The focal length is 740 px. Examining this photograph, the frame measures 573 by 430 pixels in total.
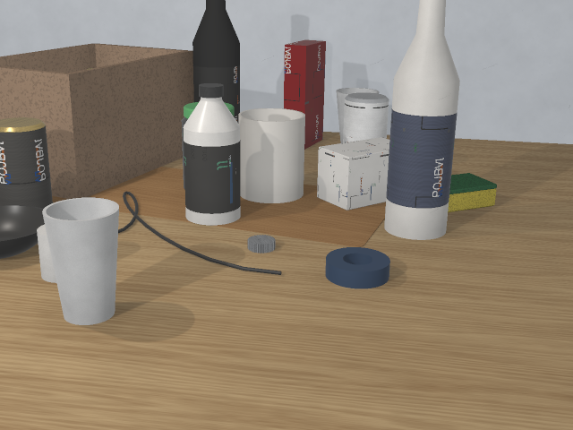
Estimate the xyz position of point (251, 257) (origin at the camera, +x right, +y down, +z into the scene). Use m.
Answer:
(-0.040, 0.048, 0.829)

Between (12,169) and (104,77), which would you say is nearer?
(12,169)

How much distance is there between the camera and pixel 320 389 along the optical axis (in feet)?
1.90

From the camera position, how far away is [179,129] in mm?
1207

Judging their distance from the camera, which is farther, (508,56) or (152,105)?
(508,56)

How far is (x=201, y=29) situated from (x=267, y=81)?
36.8 cm

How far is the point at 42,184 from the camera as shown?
0.91m

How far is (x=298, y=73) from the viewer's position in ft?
4.11

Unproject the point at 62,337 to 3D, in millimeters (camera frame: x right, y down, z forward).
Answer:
(-197, 107, 650)

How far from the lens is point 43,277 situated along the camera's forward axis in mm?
762

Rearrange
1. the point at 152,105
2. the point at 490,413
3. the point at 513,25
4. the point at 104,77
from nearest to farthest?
the point at 490,413 → the point at 104,77 → the point at 152,105 → the point at 513,25

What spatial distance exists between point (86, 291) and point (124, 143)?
459mm

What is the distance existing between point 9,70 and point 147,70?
19.9cm

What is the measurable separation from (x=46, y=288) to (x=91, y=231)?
14.4 cm

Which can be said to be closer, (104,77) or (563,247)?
(563,247)

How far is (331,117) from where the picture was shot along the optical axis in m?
1.53

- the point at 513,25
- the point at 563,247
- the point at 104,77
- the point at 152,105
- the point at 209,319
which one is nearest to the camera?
the point at 209,319

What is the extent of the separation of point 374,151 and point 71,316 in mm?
480

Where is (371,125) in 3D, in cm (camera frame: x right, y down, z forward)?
(12.5, -13.2, 109.8)

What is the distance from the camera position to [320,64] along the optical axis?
4.280 feet

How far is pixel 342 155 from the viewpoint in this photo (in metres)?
0.97

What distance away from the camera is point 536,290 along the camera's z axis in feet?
2.49

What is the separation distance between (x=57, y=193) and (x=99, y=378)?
1.599ft
